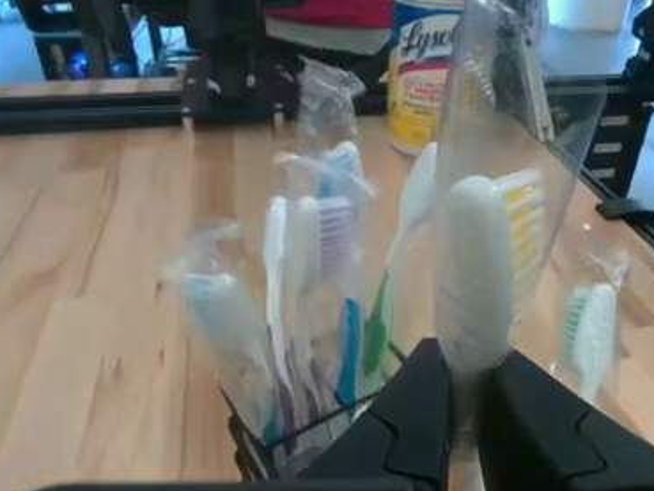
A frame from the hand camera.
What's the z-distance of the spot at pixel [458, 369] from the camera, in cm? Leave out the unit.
8.9
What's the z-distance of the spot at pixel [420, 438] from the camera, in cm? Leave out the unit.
6.6
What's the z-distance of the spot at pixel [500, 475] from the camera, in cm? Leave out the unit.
7.7
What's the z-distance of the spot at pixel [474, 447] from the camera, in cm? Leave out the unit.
9.3
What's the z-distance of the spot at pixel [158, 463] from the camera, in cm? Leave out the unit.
32.9
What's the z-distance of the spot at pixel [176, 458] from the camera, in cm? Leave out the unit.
33.1
